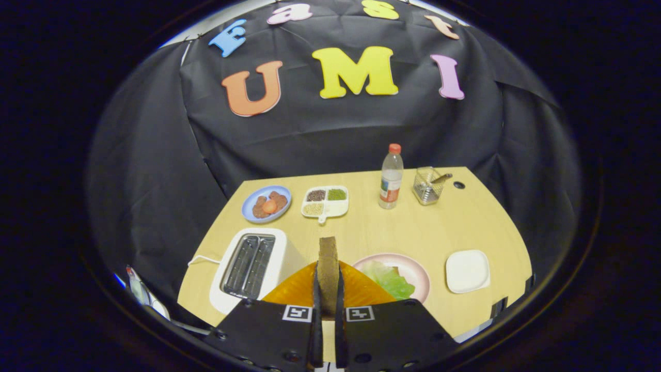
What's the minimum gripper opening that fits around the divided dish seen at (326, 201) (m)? My estimate is 0.162 m.
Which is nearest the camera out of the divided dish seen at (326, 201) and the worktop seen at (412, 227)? The worktop is closer to the camera.
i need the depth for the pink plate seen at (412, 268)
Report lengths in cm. Somewhere near 32.3 cm.
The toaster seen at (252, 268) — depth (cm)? Close to 23.1 cm.
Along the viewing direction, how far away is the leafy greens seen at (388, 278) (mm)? It's about 301 mm away.
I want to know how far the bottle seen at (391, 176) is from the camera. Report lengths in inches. Close to 17.8 in.
